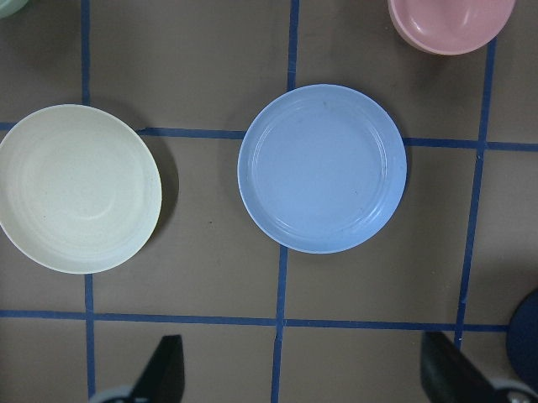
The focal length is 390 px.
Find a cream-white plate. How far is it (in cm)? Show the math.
Location: (81, 197)
Edge pixels: (80, 106), (80, 273)
Apparent size = 273 - 106 = 167 px
Physical size ≈ 20.1 cm
Distance = focal length × physical size / apparent size = 390 × 20.1 / 167 = 46.9 cm
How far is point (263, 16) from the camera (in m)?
0.46
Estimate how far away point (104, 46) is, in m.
0.46
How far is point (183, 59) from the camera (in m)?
0.47
